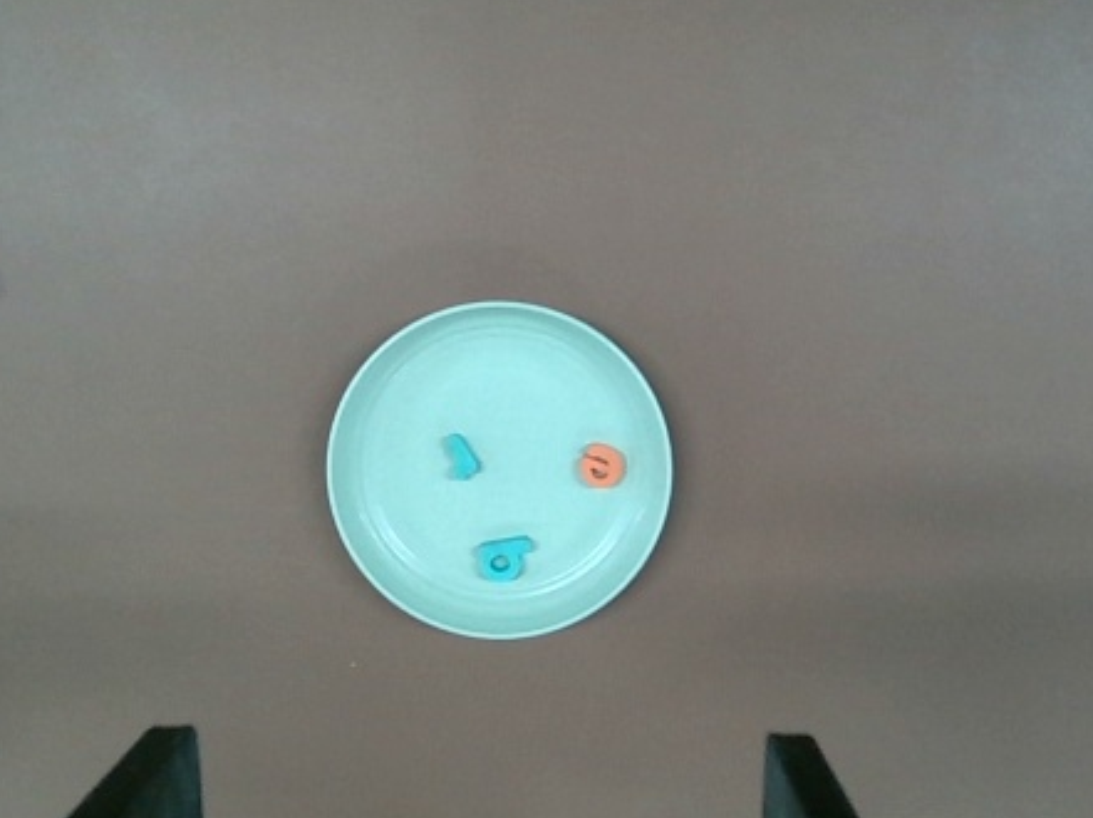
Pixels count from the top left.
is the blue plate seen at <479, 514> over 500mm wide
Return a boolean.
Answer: False
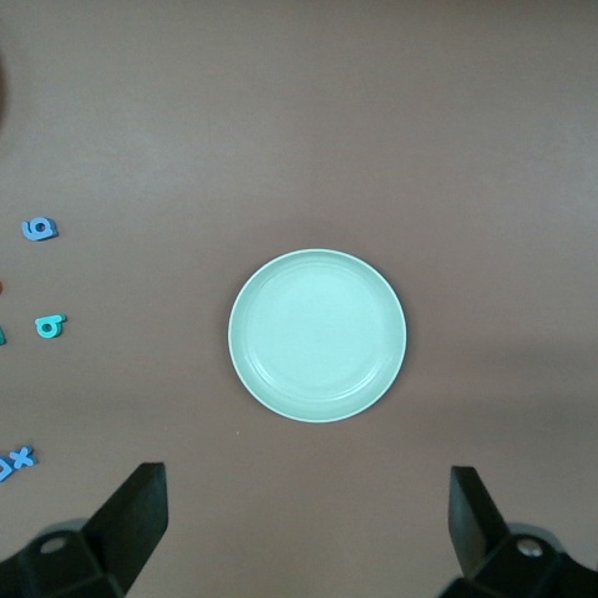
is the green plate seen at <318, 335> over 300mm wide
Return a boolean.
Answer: False
